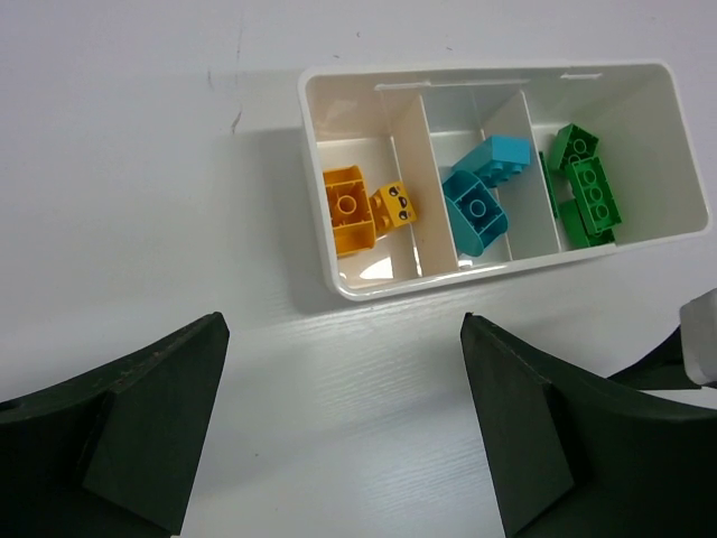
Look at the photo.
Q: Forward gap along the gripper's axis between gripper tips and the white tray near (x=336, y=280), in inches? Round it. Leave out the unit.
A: 3
